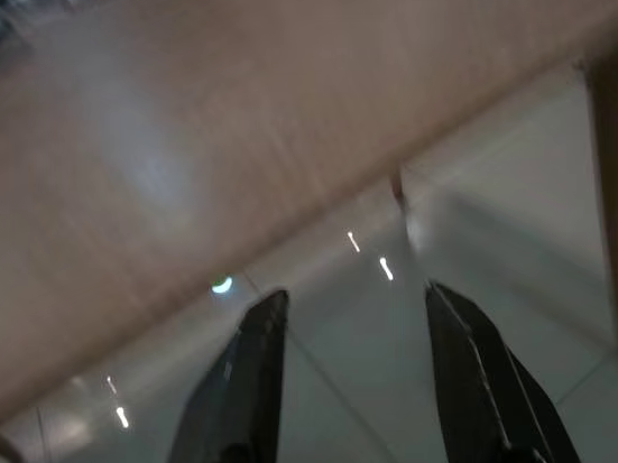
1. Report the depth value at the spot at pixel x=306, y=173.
about 22.1cm
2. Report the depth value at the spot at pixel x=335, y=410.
about 89.1cm
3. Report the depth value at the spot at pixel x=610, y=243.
about 66.1cm
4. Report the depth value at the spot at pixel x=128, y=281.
about 19.9cm
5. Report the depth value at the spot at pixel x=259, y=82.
about 27.6cm
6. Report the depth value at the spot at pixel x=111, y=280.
about 20.0cm
